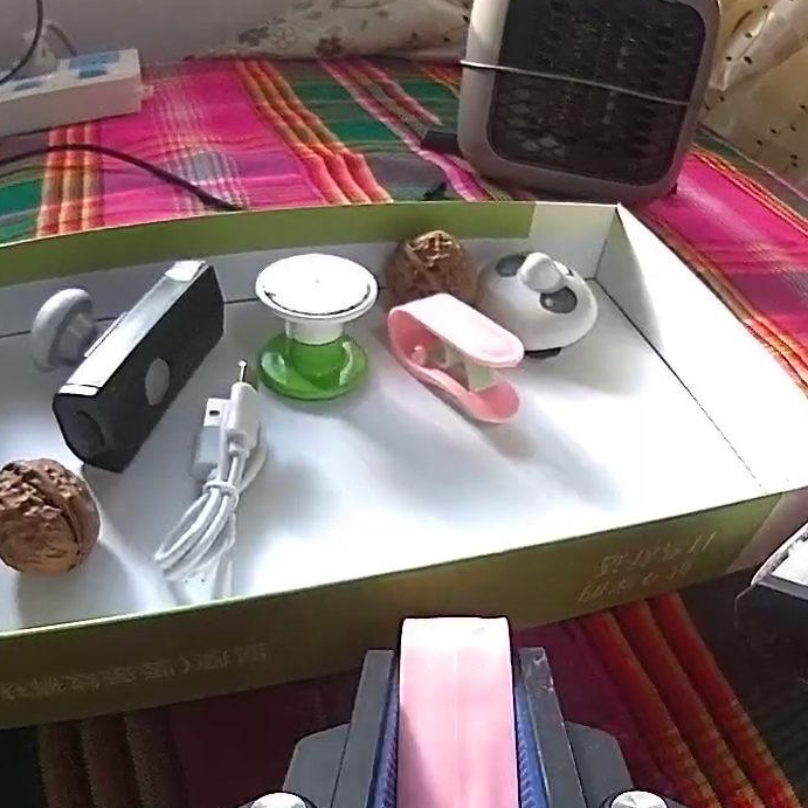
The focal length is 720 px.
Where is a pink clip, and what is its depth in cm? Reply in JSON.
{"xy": [442, 338], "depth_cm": 20.1}
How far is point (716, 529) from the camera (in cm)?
16.1
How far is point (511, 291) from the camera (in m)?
0.235
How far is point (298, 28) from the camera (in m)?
0.447
